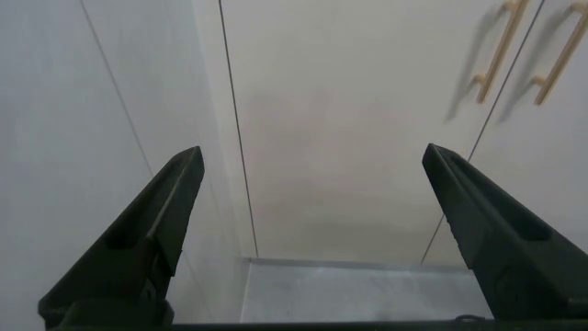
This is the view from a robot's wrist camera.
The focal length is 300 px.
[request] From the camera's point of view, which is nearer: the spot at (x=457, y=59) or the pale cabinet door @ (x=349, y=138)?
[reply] It's the spot at (x=457, y=59).
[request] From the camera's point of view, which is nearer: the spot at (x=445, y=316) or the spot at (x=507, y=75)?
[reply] It's the spot at (x=507, y=75).
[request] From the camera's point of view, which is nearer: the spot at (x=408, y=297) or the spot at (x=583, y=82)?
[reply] It's the spot at (x=583, y=82).
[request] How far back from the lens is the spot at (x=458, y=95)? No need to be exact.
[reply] 17 in, roughly.
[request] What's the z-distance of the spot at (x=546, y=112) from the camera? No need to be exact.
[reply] It's roughly 18 in from the lens.
